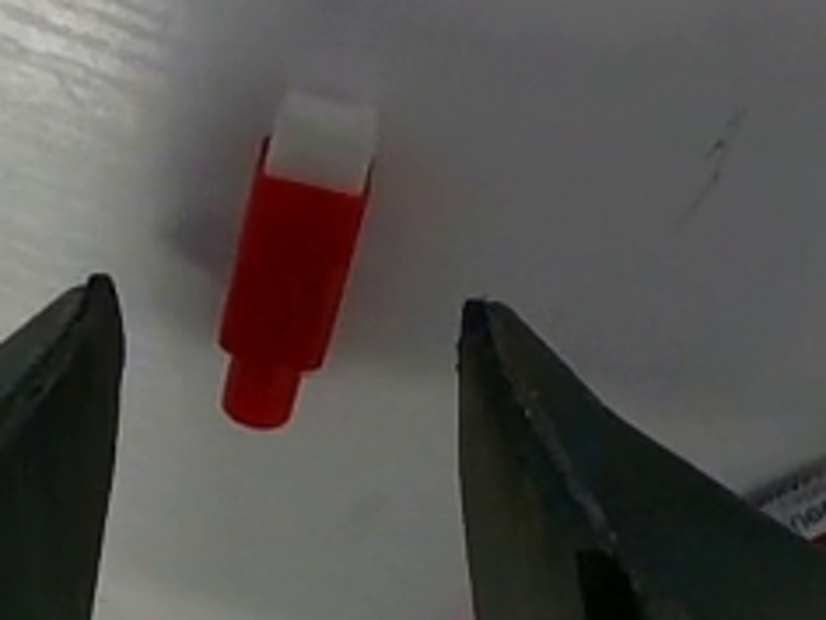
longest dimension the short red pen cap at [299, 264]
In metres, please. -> Approximately 0.042 m.
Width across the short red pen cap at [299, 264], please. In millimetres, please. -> Approximately 13 mm.
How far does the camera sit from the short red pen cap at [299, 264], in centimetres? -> Approximately 15.7 cm.
